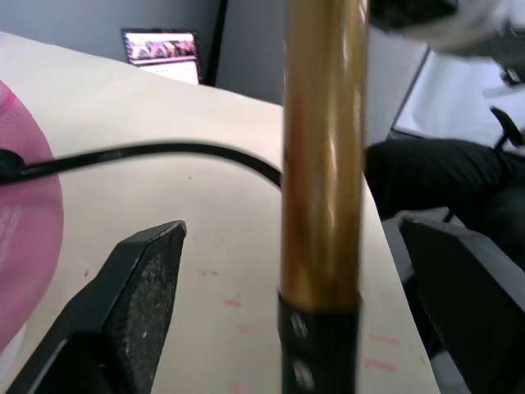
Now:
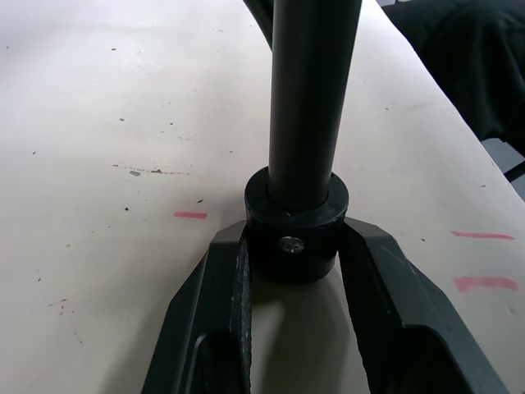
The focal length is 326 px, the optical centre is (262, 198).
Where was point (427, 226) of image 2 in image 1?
hidden
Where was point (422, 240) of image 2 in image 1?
hidden
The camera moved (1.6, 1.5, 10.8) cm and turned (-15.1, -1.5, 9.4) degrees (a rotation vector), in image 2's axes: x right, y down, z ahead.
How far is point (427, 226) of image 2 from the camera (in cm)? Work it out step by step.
In image 1: hidden, so can't triangulate
Estimated depth ≈ 12.1 cm
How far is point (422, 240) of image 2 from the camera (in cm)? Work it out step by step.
In image 1: hidden, so can't triangulate
Estimated depth ≈ 11.6 cm
